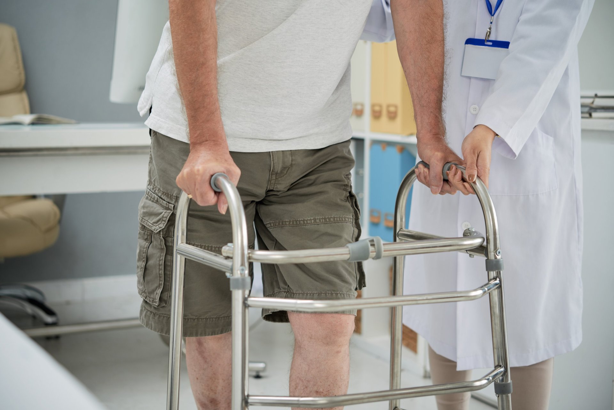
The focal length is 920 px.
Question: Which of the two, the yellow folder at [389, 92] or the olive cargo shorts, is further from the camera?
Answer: yellow folder

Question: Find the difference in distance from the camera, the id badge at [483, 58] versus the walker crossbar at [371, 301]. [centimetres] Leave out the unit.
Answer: 45

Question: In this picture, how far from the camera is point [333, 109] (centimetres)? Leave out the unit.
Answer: 184

